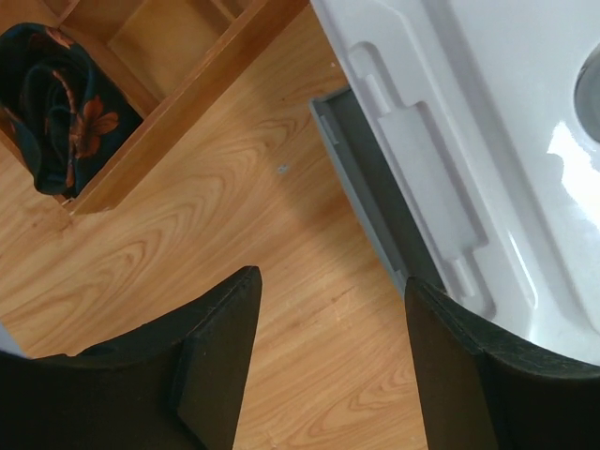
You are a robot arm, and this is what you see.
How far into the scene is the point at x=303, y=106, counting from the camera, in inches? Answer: The point at x=303, y=106 sits about 12 in away.
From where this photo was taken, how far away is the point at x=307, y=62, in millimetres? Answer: It's roughly 292 mm from the lens.
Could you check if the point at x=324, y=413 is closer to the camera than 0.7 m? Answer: yes
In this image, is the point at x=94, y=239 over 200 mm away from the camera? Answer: yes
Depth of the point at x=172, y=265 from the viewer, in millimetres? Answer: I'd say 336 mm.
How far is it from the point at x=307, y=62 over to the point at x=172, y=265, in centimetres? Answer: Roughly 19 cm.
